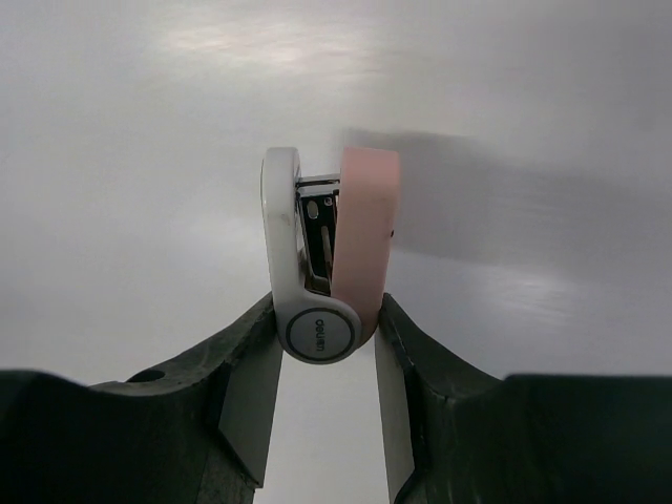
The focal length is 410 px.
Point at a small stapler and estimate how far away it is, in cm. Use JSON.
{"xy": [368, 221], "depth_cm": 11.3}
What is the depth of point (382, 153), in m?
0.116
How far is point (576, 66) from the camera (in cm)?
12.8
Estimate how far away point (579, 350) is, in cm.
16.9
